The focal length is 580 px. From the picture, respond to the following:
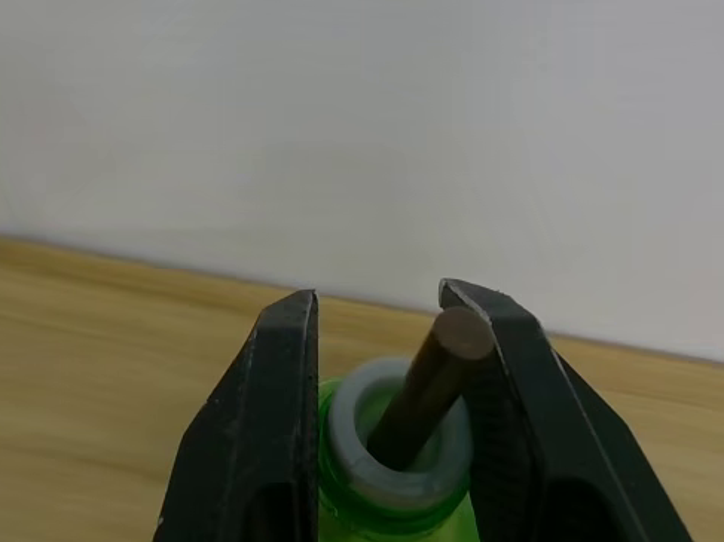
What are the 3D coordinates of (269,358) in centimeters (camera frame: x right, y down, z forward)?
(-1.2, 1.1, 7.3)

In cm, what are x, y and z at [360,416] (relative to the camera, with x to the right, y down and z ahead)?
(0.0, 2.1, 8.5)

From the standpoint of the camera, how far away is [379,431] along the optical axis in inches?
3.22

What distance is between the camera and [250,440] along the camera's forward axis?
64 mm

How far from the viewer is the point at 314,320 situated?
0.083 metres

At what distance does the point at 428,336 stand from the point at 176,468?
0.032m

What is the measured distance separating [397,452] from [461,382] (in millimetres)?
17

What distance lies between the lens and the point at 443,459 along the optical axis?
0.265 feet

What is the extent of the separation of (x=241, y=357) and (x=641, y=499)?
48 mm

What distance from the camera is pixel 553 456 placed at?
63mm

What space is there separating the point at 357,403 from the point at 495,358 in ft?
0.069

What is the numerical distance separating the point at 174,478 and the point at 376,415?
3.2 cm

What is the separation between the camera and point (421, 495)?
78 mm

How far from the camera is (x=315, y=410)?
2.82 inches

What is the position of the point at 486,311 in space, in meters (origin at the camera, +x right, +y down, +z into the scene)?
(0.017, 0.006, 0.083)

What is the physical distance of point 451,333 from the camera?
2.66 inches

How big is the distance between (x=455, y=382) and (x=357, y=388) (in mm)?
19

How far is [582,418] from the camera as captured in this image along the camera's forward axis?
0.068m
